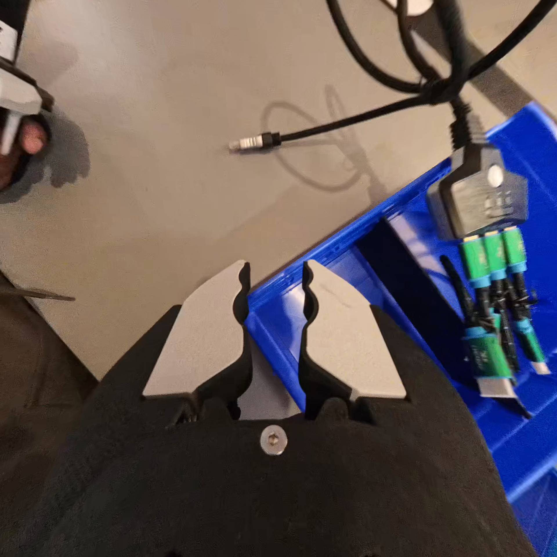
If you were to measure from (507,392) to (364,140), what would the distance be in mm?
283

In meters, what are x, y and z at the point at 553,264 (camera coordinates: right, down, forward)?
(0.261, -0.014, 0.222)

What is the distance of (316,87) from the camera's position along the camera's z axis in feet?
0.959

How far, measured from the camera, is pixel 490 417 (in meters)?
0.203

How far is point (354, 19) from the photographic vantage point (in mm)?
302

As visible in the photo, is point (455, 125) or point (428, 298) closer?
point (455, 125)

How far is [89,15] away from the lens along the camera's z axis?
11.40 inches

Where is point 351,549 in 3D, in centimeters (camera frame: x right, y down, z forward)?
(1.2, 4.3, 3.7)

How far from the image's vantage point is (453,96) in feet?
0.476

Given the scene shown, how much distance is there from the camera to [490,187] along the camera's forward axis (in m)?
0.149

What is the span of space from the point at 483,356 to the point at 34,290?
0.421 metres

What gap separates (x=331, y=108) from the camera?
0.953ft

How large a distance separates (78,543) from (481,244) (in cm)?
21.3

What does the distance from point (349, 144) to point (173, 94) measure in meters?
0.222

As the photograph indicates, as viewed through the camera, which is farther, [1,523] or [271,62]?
[271,62]

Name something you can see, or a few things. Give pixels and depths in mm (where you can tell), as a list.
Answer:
- blue bin (332,256)
- table (150,181): 274 mm
- grey adapter (479,198): 147 mm
- silver plug (250,141): 270 mm

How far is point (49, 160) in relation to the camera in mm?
271
